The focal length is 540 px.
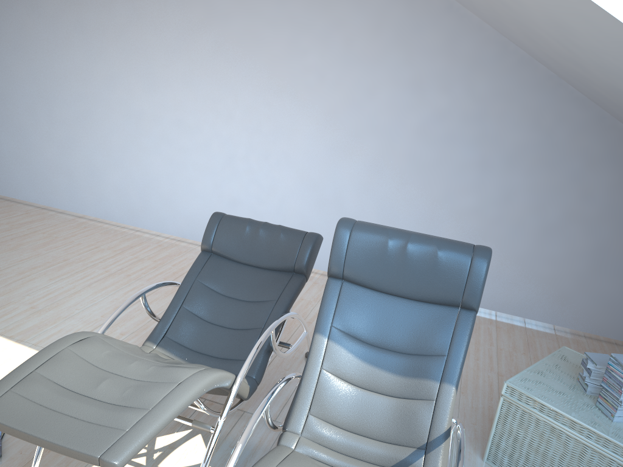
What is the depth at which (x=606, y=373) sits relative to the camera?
264cm

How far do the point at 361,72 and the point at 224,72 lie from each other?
1312 mm

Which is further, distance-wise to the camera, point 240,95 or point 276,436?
point 240,95

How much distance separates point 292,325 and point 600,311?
8.66ft

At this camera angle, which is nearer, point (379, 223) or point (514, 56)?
point (514, 56)

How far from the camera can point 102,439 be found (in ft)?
5.86

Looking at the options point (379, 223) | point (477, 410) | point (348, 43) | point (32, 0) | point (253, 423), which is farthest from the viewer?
point (32, 0)

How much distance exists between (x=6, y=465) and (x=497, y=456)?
247cm

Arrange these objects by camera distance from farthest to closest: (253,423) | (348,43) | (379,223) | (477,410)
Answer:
(379,223)
(348,43)
(477,410)
(253,423)

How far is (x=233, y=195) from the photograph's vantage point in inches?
211

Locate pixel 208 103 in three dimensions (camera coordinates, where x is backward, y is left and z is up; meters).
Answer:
(-5.20, 0.99, 1.25)

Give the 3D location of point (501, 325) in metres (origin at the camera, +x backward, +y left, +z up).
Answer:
(-4.69, -1.65, -0.80)

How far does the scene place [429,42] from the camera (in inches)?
176

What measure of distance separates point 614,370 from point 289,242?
73.1 inches

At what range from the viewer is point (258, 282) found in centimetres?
327

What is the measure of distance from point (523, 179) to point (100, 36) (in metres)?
4.24

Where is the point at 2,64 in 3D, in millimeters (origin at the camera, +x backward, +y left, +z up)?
(-5806, 3323, 1823)

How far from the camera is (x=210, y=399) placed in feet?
10.5

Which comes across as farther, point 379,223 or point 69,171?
point 69,171

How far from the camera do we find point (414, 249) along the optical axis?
8.21ft

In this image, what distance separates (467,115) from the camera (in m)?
4.52

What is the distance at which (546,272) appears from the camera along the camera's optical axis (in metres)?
4.65

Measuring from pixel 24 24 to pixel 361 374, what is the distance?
531 centimetres
